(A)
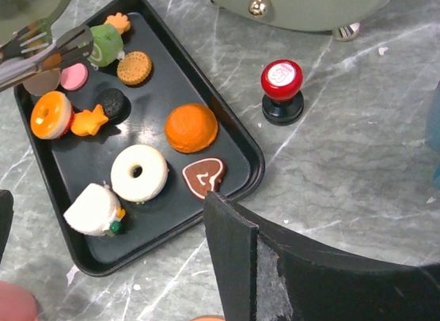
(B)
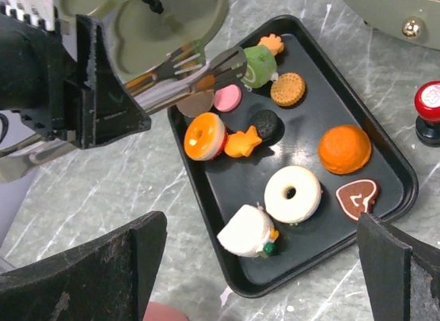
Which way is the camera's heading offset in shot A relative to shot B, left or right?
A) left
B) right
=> B
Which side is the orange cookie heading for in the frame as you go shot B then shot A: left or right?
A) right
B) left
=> B
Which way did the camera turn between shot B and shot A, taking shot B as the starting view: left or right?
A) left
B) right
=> B
